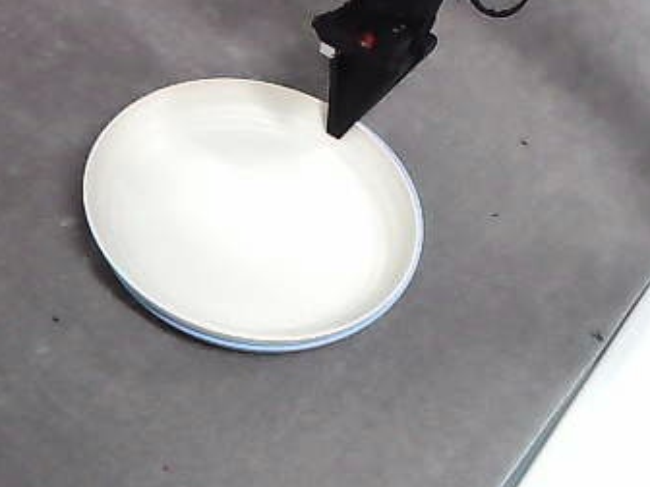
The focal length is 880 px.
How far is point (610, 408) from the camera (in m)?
0.531
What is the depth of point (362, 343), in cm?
52.7
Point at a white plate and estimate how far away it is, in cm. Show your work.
Location: (264, 232)
Edges: (99, 139), (403, 291)
Apparent size = √((403 - 99)² + (291 - 139)²) = 340 px
Physical size ≈ 20.7 cm
Depth = focal length × physical size / apparent size = 880 × 20.7 / 340 = 53.6 cm
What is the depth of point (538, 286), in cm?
57.1
